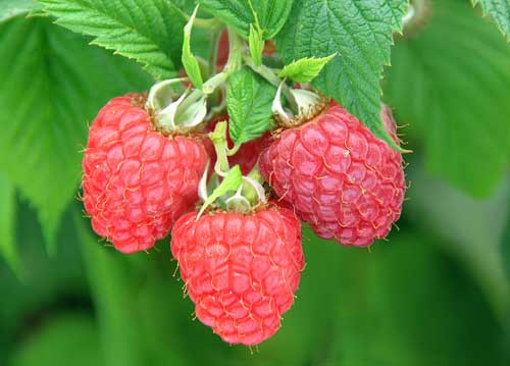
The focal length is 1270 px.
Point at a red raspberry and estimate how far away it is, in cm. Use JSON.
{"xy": [138, 175], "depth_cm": 19.5}
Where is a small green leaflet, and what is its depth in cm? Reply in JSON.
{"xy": [189, 55], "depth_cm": 18.9}
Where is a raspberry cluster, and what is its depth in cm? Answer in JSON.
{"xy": [226, 238], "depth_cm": 19.2}
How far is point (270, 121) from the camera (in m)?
0.196
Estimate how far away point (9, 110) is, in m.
0.245
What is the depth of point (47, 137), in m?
0.251
